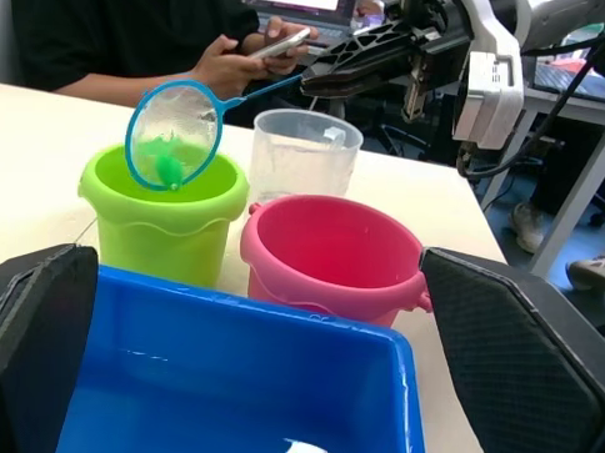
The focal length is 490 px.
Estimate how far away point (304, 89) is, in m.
0.323
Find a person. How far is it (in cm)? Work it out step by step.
Position in the image: (136, 10)
Endpoints: (13, 21), (283, 21)
Size in pixels = 283 - 13 = 270 px
True size ≈ 46.2 cm
Depth = focal length · true size / size in pixels = 490 · 46.2 / 270 = 83.8 cm
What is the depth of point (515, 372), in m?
0.068
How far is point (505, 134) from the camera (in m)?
0.265
